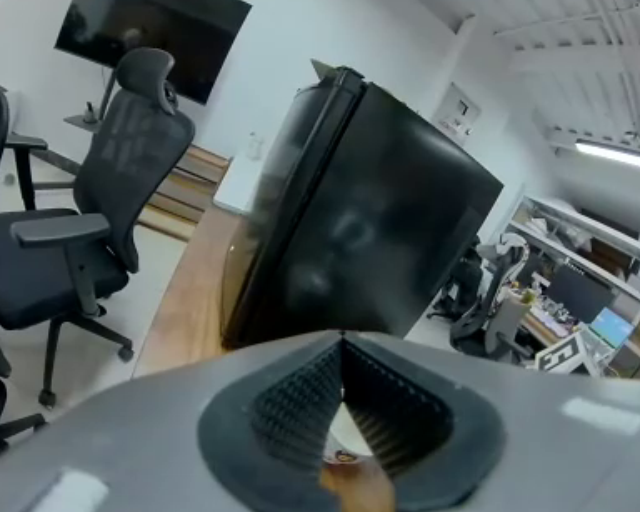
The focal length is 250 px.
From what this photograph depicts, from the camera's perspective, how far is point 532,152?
7.823 feet

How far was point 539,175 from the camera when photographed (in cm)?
262.3

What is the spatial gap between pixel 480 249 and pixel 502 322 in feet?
1.683

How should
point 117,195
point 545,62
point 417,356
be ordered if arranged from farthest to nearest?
point 545,62 > point 117,195 > point 417,356

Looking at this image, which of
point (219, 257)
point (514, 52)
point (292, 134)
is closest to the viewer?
point (292, 134)

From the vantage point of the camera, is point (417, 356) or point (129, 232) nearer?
point (417, 356)

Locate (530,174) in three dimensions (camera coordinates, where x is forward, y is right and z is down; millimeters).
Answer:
(2548, 2748, -963)

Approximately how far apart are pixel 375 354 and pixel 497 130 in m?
2.893

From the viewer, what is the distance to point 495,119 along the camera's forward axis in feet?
6.324

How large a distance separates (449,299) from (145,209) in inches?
118.23

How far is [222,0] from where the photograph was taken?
3.175 ft

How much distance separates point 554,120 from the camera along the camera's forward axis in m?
2.148

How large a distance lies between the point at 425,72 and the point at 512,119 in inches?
49.24

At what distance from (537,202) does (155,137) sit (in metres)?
3.909

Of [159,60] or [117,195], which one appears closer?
[159,60]

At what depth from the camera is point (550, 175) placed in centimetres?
271.4

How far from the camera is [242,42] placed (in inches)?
53.59

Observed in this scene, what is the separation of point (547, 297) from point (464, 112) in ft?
6.421

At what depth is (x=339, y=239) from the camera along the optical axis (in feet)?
1.218

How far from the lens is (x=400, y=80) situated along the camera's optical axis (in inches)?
67.71

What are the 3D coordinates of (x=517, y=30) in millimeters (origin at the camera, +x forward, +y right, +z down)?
(1251, 1705, -1851)

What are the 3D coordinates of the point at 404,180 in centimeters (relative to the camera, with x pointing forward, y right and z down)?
(34.4, 12.3, -10.8)

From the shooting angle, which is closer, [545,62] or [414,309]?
[414,309]
